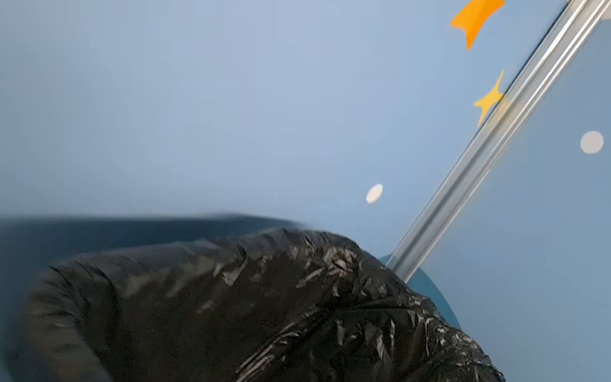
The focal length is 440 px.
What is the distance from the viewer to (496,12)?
0.434 meters

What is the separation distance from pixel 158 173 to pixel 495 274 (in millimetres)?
458

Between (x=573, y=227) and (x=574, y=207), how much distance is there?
0.92 inches

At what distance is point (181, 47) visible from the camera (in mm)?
268

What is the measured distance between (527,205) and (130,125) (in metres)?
0.481

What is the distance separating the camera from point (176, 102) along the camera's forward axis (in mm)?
286

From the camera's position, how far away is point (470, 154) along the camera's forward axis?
577mm

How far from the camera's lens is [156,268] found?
0.217m

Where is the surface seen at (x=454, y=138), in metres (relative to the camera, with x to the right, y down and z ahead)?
(0.185, -0.058, 0.539)

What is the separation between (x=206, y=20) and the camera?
26.9 centimetres

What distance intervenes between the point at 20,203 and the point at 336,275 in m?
0.219

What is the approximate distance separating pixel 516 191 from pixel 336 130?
30.8cm

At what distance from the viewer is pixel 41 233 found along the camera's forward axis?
0.283 meters

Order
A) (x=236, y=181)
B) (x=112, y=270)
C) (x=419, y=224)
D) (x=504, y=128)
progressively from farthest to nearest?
(x=419, y=224) → (x=504, y=128) → (x=236, y=181) → (x=112, y=270)

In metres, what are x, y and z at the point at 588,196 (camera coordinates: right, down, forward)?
(0.348, 0.006, 0.509)

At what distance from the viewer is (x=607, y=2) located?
51.3cm

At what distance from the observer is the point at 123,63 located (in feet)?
0.839

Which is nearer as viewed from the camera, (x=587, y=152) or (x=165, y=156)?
(x=165, y=156)

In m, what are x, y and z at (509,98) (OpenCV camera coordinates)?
(0.255, -0.105, 0.547)

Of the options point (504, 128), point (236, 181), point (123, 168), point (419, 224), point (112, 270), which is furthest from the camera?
point (419, 224)

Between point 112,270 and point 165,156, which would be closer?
point 112,270

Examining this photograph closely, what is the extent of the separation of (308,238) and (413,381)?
15.2 cm

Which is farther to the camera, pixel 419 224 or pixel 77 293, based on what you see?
pixel 419 224
